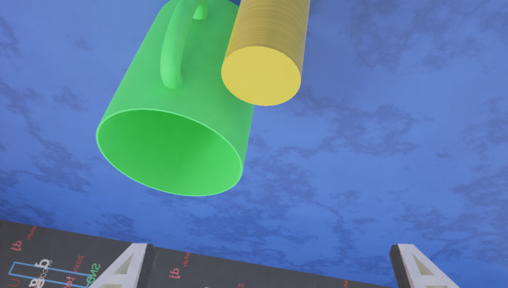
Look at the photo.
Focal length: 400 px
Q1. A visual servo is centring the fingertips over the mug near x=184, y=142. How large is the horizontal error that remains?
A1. 11 centimeters.

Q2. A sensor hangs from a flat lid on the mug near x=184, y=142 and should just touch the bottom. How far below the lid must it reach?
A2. 10 centimeters.

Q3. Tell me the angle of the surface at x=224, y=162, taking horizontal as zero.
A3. 89°.

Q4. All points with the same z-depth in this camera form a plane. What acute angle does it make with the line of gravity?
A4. 36°.

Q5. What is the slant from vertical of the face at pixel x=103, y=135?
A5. 1°.

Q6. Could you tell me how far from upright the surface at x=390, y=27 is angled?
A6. 90°.

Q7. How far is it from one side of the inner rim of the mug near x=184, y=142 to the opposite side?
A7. 8 centimeters.

